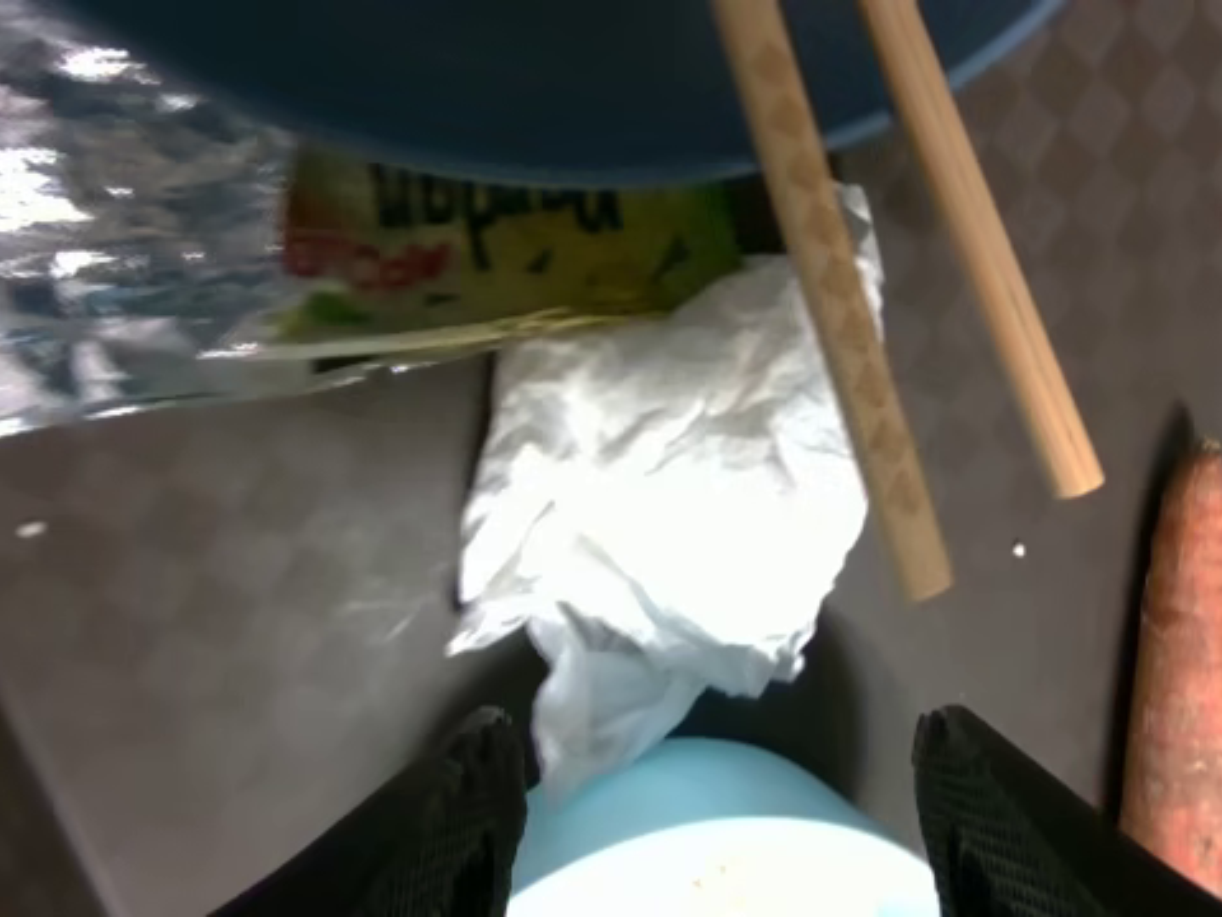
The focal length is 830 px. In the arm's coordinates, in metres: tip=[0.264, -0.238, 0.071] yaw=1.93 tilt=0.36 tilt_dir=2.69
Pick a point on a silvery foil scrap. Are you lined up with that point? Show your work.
Silvery foil scrap: pixel (85, 187)
Where the gripper would land: (619, 577)
Error right in the picture ≈ -0.077 m
Error up in the picture ≈ 0.065 m
Picture right, in the arm's axes = (cos(yaw), sin(yaw)) = (cos(1.93), sin(1.93)) = (-0.352, 0.936)
Picture up, in the arm's axes = (-sin(yaw), cos(yaw)) = (-0.936, -0.352)
Move = error right · picture right + error up · picture up = -0.077 · (-0.352, 0.936) + 0.065 · (-0.936, -0.352) = (-0.034, -0.095) m
Target = tip + move = (0.264, -0.238) + (-0.034, -0.095) = (0.230, -0.333) m
Length of the move = √((-0.034)² + (-0.095)²) = 0.101 m
Lined up (within 0.02 m)? 0.101 ≥ 0.02, so no
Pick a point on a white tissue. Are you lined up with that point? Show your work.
White tissue: pixel (663, 520)
Where the gripper would land: (619, 577)
Error right in the picture ≈ 0.007 m
Error up in the picture ≈ 0.011 m
Picture right, in the arm's axes = (cos(yaw), sin(yaw)) = (cos(1.93), sin(1.93)) = (-0.352, 0.936)
Picture up, in the arm's axes = (-sin(yaw), cos(yaw)) = (-0.936, -0.352)
Move = error right · picture right + error up · picture up = 0.007 · (-0.352, 0.936) + 0.011 · (-0.936, -0.352) = (-0.013, 0.003) m
Target = tip + move = (0.264, -0.238) + (-0.013, 0.003) = (0.251, -0.235) m
Length of the move = √((-0.013)² + 0.003²) = 0.013 m
Lined up (within 0.02 m)? 0.013 < 0.02, so yes
